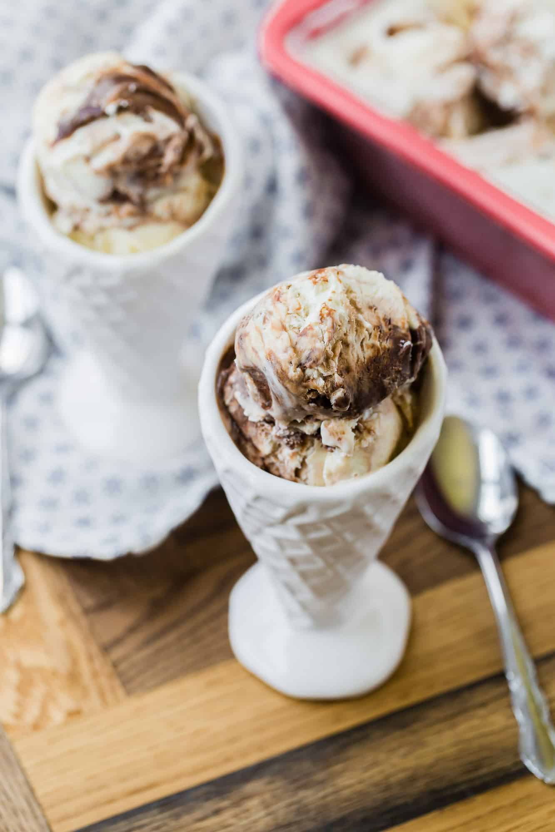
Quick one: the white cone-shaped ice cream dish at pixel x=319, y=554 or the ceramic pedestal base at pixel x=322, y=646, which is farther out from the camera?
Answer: the ceramic pedestal base
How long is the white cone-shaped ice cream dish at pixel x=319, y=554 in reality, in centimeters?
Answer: 13.9 centimeters
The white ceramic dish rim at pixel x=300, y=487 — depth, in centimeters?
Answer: 37.9 centimeters
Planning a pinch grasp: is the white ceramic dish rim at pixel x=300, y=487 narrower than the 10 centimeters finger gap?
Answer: yes
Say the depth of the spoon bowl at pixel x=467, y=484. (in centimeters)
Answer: 51.1 centimeters
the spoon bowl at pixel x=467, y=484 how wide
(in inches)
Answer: 1.6 inches
